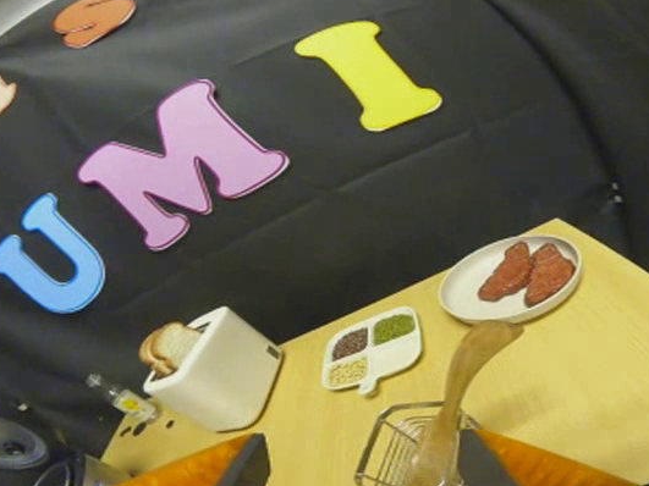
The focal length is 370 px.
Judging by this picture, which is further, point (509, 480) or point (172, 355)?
point (172, 355)

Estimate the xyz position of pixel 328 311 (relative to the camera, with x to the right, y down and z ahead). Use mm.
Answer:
(7, 162, 760)

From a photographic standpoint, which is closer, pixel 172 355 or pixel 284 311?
pixel 172 355

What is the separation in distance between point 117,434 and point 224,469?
98.7 cm

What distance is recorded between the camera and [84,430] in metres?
0.85

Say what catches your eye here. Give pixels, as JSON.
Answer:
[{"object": "wire chopstick holder", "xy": [403, 456]}]

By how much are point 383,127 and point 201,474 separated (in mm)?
633

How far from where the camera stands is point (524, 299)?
15.60 inches

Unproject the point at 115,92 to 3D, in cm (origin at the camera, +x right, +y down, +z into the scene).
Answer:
(-42.6, -38.0, 58.0)

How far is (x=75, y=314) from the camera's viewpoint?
0.77 meters

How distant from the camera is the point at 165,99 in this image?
0.59 meters

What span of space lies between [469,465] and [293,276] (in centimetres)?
63.3

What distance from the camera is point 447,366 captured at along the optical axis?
1.266 ft

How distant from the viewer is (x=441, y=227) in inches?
27.06

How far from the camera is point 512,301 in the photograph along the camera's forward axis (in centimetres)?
41.5

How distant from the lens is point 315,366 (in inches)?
21.65

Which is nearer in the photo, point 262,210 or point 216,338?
point 216,338

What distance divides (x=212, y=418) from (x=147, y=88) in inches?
26.80
